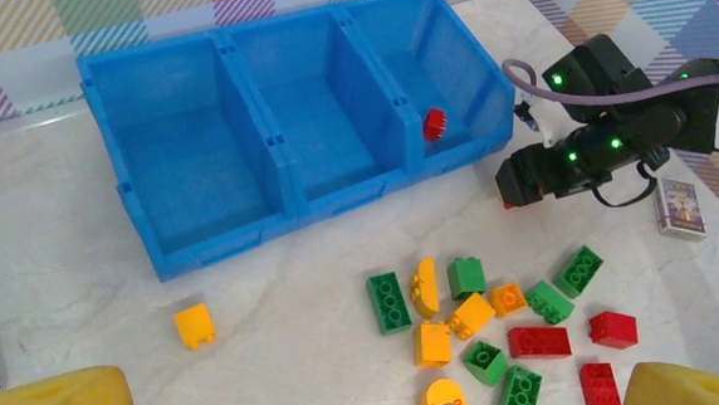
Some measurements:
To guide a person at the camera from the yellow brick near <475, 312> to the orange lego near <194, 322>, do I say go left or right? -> Left
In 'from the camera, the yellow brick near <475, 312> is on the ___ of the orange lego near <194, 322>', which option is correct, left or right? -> Right
